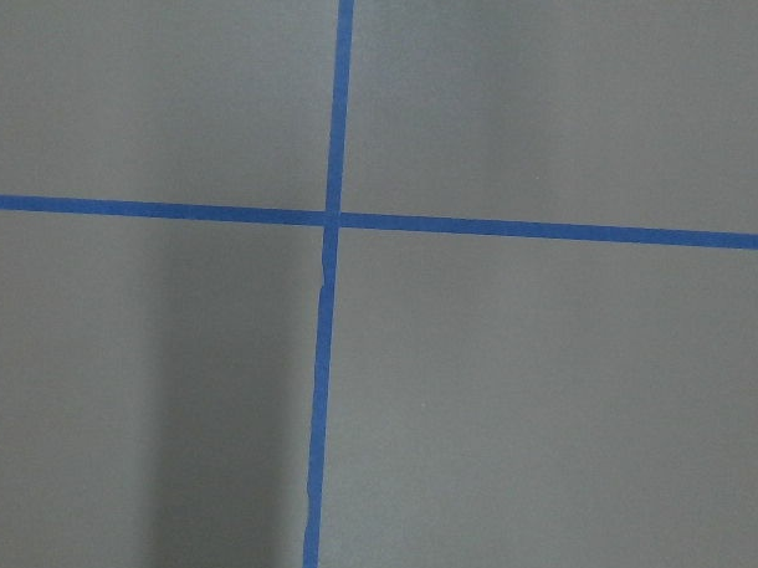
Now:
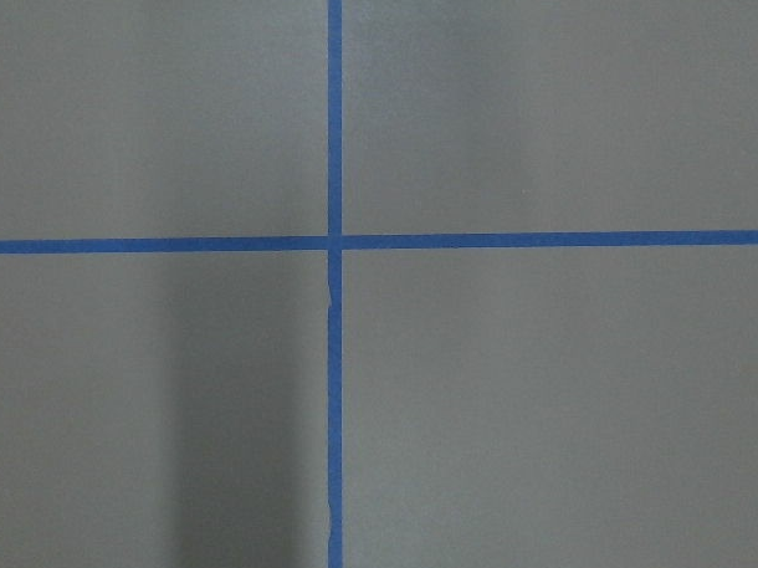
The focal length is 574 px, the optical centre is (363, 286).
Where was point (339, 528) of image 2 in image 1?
[317, 519]
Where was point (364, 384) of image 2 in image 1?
[353, 371]
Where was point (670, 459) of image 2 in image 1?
[670, 472]
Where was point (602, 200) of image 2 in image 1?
[621, 193]
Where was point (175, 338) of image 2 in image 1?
[158, 309]
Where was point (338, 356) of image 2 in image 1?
[328, 339]
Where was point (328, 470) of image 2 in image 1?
[310, 458]
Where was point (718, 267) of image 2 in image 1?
[740, 273]
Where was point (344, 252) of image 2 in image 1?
[342, 230]
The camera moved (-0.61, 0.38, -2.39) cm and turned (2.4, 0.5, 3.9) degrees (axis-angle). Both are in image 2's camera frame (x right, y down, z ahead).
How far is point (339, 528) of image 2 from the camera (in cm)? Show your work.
Match in image 1: (317, 519)
Lens distortion: small
Corrected for the turn = (317, 519) rotated by (-2.4, -0.5, -3.9) degrees = (328, 550)
Disparity in y = 550 - 528 = 22 px
Pixels from centre = 550 - 286 = 264 px
Depth = (focal length * move down - pixels from centre * move ahead) / disparity = (574 * 0.38 - 264 * (-2.39)) / 22 = (218.12 - (-630.96)) / 22 = 849.08 / 22 = 38.6 cm
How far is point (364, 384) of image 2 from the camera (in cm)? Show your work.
Match in image 1: (353, 371)
Lens distortion: small
Corrected for the turn = (353, 371) rotated by (-2.4, -0.5, -3.9) degrees = (355, 396)
Disparity in y = 396 - 384 = 12 px
Pixels from centre = 396 - 286 = 110 px
Depth = (focal length * move down - pixels from centre * move ahead) / disparity = (574 * 0.38 - 110 * (-2.39)) / 12 = (218.12 - (-262.9)) / 12 = 481.02 / 12 = 40.1 cm
